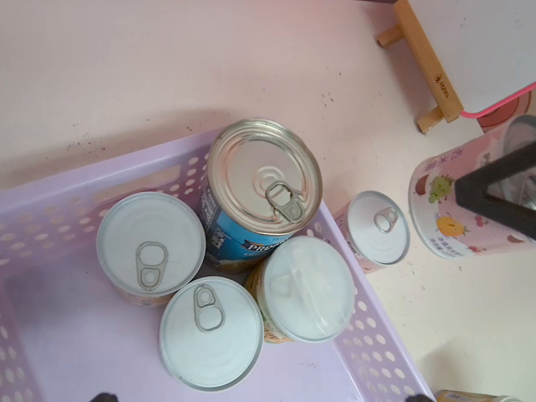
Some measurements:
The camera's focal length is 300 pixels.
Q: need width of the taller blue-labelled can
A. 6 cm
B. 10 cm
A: B
